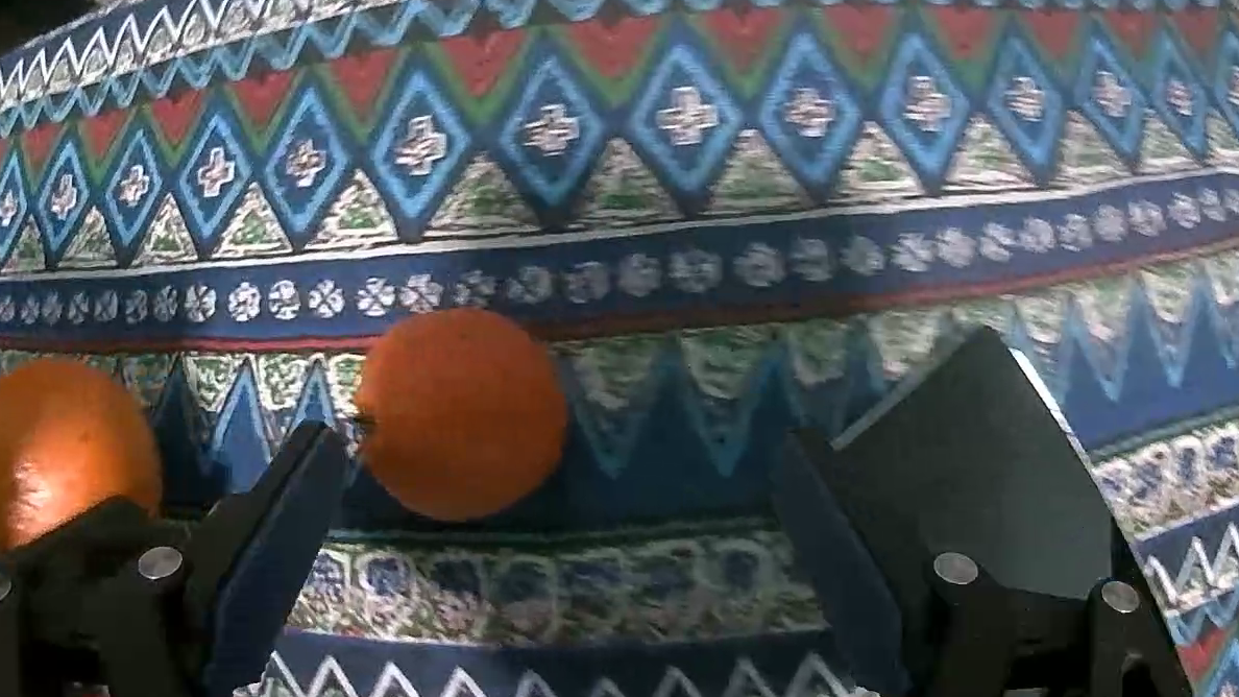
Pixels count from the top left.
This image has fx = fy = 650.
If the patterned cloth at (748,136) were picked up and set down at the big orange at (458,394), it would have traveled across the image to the left.
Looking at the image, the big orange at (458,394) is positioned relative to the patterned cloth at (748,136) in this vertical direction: down.
